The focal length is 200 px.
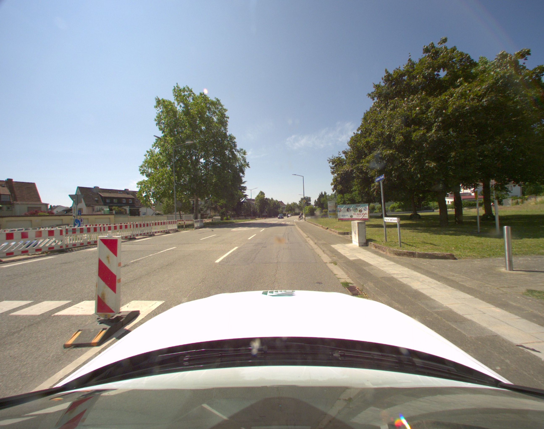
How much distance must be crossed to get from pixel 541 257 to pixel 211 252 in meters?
9.69

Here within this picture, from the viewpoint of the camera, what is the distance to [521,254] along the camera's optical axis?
5.37 meters

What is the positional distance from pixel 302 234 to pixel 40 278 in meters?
12.6

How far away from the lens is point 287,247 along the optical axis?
30.8ft

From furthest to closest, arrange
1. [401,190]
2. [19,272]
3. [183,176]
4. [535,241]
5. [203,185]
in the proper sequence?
[203,185]
[183,176]
[401,190]
[535,241]
[19,272]

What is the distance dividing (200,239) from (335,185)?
466 inches

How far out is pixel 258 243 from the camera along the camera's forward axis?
1045 cm

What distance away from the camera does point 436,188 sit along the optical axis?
514 inches

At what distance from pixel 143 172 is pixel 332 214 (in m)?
29.9

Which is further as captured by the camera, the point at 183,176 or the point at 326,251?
the point at 183,176

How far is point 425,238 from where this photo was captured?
797 centimetres

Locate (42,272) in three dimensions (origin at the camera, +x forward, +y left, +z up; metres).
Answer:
(5.72, 6.56, -1.65)

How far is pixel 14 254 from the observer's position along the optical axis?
25.3ft

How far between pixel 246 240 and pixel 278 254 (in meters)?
4.68

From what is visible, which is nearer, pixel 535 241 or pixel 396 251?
pixel 396 251

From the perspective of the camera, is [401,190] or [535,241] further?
[401,190]

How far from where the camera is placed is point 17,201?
44.1 meters

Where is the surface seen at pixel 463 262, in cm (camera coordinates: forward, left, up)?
(499, -460, -120)

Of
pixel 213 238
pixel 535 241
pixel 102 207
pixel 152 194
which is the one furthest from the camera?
pixel 102 207

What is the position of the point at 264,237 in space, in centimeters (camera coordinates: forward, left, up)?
(1370, 76, -157)

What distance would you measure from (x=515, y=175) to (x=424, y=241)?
13.7 meters

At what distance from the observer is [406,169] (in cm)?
945

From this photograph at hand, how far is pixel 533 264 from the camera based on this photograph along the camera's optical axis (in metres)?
4.47
